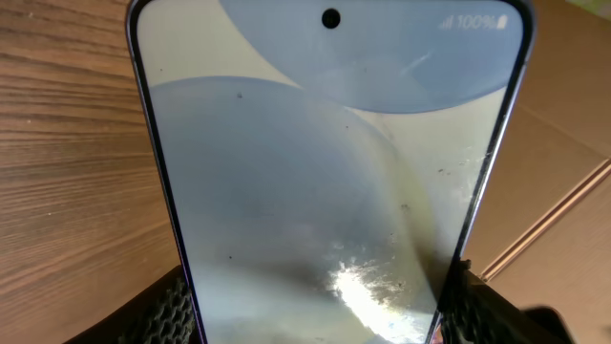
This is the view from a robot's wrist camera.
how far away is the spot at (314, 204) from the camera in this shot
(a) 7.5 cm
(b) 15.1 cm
(a)

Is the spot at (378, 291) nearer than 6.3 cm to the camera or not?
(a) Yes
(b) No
(b)

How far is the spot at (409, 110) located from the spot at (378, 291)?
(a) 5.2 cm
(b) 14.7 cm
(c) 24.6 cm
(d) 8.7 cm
(a)

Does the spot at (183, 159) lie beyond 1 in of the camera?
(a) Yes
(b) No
(a)

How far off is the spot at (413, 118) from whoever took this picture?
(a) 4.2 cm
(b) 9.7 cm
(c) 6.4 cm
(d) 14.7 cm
(c)

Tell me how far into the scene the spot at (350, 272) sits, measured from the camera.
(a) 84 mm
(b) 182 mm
(a)

